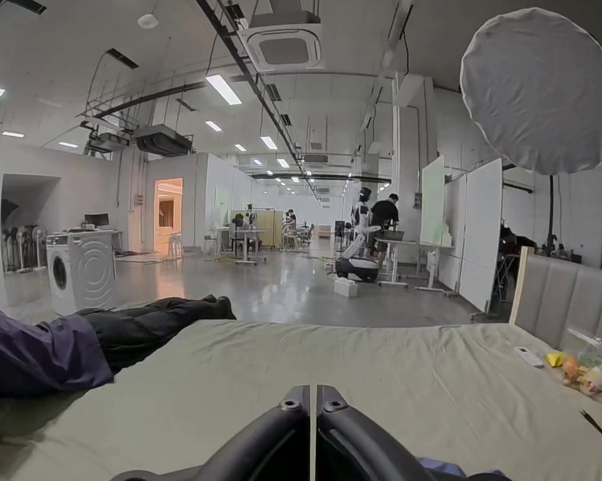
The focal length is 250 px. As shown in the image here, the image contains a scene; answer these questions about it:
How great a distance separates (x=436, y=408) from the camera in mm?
441

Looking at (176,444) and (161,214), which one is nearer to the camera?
(176,444)

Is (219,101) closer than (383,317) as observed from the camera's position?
No

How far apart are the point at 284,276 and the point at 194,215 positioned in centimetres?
392.9

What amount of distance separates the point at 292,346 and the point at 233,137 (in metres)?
7.984

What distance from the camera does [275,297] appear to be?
3157 mm

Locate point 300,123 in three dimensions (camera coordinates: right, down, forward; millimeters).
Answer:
(-36, -3669, 7478)

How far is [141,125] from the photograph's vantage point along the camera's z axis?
19.440 ft

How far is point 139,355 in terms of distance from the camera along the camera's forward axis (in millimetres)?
630

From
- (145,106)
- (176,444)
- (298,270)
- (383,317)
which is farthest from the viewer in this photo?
(145,106)

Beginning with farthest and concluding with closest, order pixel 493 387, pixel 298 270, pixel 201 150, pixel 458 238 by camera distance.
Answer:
pixel 201 150 → pixel 298 270 → pixel 458 238 → pixel 493 387

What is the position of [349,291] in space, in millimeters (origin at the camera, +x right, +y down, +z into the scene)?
(618, 651, 3150)

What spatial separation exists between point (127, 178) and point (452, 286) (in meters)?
8.232

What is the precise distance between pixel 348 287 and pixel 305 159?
5.370 meters

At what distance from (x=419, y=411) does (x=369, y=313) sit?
218.8 centimetres

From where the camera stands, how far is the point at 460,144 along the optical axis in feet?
18.863

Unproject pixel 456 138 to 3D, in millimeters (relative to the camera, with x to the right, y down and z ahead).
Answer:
(4113, -2921, 5737)

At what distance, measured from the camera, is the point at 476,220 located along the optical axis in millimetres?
2737

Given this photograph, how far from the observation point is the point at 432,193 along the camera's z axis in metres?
3.951

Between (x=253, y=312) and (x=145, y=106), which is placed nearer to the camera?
(x=253, y=312)

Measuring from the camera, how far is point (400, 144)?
561.2cm

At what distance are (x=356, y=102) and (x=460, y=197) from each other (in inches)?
178.21

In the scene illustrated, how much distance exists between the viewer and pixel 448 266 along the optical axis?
3.595 metres
